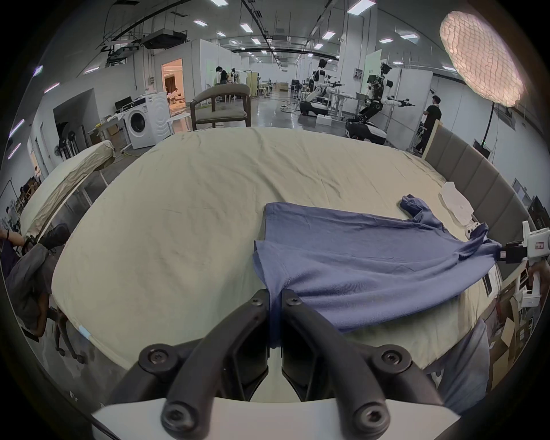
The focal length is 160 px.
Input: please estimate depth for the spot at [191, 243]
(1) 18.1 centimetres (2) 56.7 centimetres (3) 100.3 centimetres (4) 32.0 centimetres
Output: 4
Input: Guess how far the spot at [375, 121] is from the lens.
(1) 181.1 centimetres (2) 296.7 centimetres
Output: 2
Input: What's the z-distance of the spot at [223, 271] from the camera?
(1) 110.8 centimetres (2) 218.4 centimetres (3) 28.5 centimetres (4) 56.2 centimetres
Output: 3
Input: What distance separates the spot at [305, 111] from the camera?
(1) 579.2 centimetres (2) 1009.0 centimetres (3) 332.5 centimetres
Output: 3
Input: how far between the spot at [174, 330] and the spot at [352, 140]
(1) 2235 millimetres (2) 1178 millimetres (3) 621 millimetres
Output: 2
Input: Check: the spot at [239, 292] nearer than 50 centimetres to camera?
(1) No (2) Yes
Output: 2
